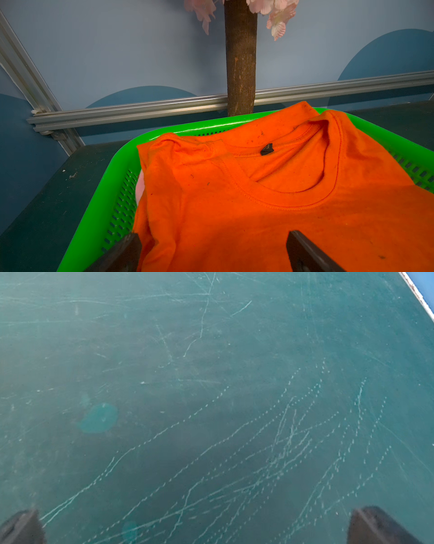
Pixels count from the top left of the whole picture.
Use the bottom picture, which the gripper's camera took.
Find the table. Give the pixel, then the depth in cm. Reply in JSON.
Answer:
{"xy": [77, 273], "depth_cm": 21.0}

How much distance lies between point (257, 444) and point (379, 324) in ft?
0.444

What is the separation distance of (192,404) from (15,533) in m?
0.120

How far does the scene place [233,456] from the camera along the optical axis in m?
0.183

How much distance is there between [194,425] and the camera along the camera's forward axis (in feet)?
0.608

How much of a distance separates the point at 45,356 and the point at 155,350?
65 mm

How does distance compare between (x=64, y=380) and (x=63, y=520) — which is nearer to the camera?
(x=63, y=520)

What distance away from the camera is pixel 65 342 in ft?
0.617

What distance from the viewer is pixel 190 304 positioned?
218mm

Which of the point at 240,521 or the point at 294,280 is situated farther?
the point at 294,280

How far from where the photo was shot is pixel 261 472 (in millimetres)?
183

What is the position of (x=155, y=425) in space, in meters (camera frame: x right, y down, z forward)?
(-0.034, 0.008, 0.181)

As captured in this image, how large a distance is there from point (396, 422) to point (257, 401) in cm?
8.6

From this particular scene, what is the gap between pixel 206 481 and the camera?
17.6 cm

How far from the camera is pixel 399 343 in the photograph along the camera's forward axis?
24.1 cm

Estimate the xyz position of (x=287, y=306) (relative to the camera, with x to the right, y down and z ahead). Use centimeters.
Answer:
(5.0, -7.0, 23.5)

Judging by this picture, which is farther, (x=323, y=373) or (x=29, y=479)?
(x=323, y=373)

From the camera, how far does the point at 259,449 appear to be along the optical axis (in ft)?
0.617
